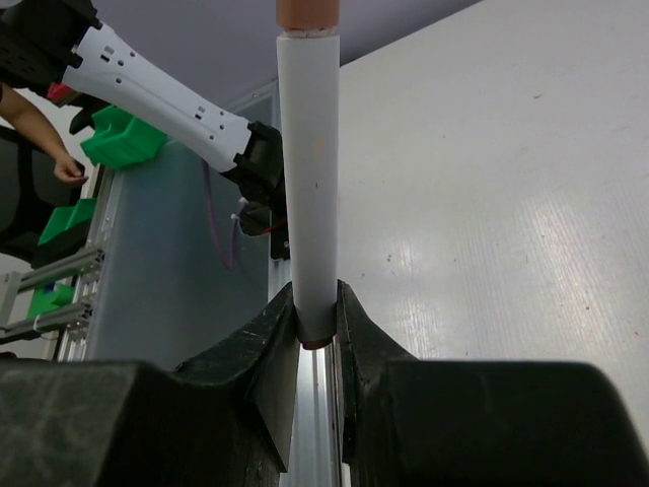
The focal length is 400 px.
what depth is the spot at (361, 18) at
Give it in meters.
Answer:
I'd say 0.678 m.
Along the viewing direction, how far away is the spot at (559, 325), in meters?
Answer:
0.399 m or so.
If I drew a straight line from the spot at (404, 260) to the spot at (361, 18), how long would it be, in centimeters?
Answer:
I'd say 44.1 cm.
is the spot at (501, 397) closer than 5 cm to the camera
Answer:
Yep
